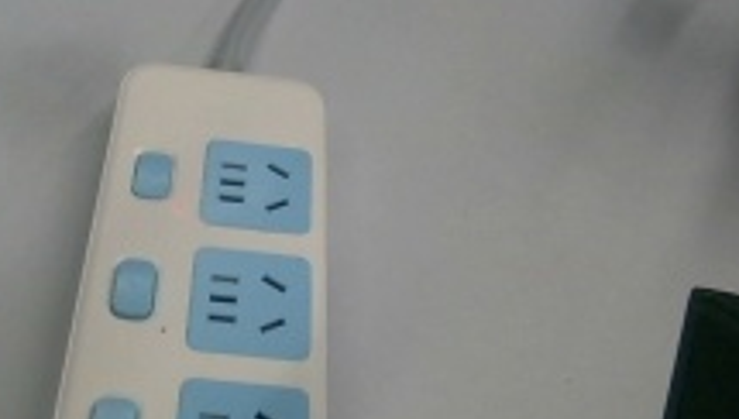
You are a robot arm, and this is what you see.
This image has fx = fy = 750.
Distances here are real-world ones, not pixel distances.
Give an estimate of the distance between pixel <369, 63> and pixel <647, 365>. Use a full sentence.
A string stretched from pixel <369, 63> to pixel <647, 365> would measure 0.159 meters.
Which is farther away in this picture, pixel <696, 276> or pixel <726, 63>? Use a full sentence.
Between pixel <696, 276> and pixel <726, 63>, the more distant from the lens is pixel <726, 63>.
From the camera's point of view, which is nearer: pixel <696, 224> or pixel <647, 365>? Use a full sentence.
Looking at pixel <696, 224> and pixel <647, 365>, the camera sits closer to pixel <647, 365>.
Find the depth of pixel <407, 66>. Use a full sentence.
In camera coordinates, pixel <407, 66> has a depth of 0.328 meters.
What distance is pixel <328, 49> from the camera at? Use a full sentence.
In this image, the depth of pixel <328, 49> is roughly 0.324 meters.
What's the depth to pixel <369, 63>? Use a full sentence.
Seen from the camera, pixel <369, 63> lies at a depth of 0.325 meters.
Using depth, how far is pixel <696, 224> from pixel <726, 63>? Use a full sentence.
Pixel <696, 224> and pixel <726, 63> sit about 0.105 meters from each other.
